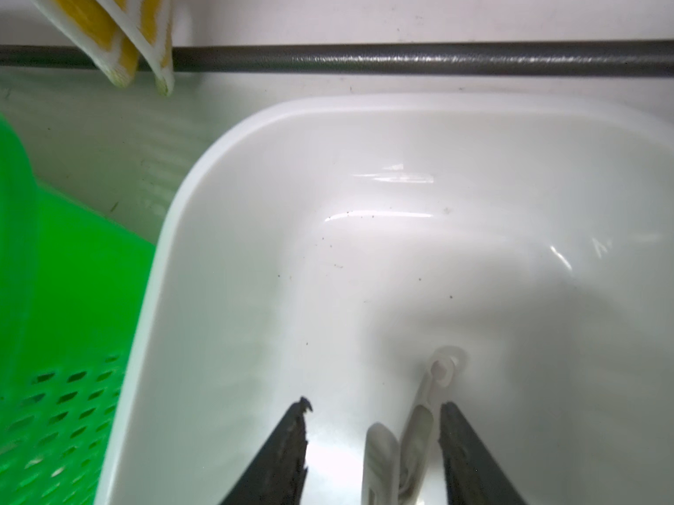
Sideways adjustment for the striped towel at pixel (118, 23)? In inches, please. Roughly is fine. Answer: left 4
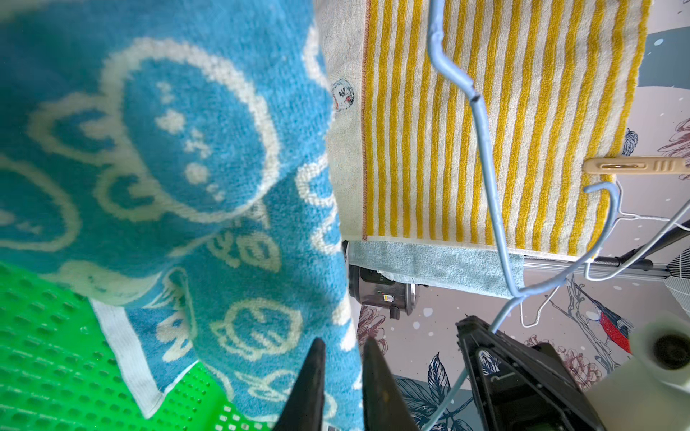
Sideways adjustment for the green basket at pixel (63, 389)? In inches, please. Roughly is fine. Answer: left 7
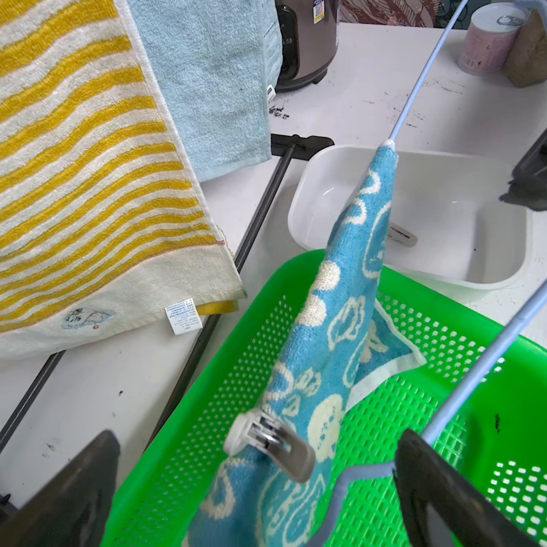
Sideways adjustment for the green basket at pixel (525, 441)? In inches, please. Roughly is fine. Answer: right 9
